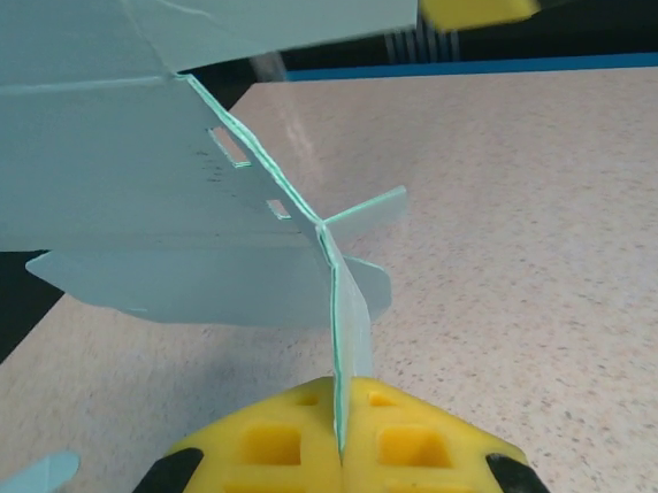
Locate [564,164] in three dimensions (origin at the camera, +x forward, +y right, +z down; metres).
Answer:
(0.487, 0.261, -0.091)

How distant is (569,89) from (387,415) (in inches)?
24.72

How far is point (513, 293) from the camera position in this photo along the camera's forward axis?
0.404m

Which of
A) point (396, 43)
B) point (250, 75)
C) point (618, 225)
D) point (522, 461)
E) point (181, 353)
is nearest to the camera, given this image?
point (522, 461)

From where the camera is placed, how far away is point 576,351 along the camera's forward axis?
1.158 ft

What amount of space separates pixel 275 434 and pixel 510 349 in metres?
0.344

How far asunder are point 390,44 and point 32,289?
64.4 centimetres

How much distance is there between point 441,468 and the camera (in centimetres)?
6.2

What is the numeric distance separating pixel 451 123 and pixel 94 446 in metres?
0.554

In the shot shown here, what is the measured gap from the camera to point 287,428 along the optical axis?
0.233 feet

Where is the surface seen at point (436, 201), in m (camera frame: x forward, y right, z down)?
(0.510, 0.123, -0.052)

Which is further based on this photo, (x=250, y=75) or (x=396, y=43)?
(x=250, y=75)

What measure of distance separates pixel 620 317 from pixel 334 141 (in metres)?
0.428

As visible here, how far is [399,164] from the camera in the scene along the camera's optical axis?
0.573 meters

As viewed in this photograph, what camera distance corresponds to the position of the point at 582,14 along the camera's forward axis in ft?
1.913

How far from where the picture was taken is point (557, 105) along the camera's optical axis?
0.558 metres

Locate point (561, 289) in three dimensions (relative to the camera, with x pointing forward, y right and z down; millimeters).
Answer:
(391, 207, 38)

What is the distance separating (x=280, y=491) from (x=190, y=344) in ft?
1.478

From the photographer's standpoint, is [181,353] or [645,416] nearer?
[645,416]

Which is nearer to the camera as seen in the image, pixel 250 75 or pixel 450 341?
pixel 450 341

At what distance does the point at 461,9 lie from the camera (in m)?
0.153

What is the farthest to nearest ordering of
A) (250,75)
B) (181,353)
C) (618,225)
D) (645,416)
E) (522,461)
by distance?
(250,75) → (181,353) → (618,225) → (645,416) → (522,461)

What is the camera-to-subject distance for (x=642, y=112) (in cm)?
50.4
